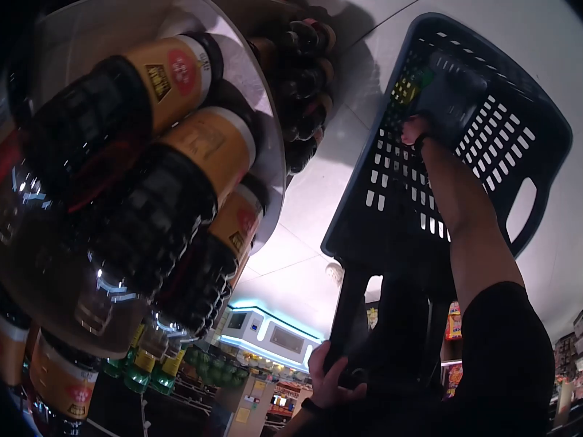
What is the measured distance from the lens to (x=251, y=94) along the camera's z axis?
246 mm

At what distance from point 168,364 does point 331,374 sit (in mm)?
387

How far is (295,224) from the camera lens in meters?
1.302

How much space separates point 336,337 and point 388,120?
0.701 meters

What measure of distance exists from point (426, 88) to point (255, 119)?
0.639m

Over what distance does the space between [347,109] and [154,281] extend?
850 mm

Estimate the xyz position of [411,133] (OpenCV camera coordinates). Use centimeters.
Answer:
(28.6, -21.0, 45.9)

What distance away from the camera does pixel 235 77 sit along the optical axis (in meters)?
0.233

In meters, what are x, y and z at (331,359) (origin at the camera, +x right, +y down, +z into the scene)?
(0.065, 0.242, 0.326)

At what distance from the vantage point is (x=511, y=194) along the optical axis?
309 millimetres

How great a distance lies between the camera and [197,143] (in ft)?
0.632

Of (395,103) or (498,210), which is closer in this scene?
(498,210)

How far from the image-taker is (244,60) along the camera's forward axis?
0.698ft

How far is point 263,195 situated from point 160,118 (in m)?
0.220

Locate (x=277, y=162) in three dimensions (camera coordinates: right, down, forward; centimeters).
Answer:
(-2.1, -8.2, 31.8)

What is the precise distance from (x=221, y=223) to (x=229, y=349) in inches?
114.53

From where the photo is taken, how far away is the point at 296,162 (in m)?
0.615

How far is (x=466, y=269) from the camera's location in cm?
19.7

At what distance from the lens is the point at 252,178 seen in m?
0.343
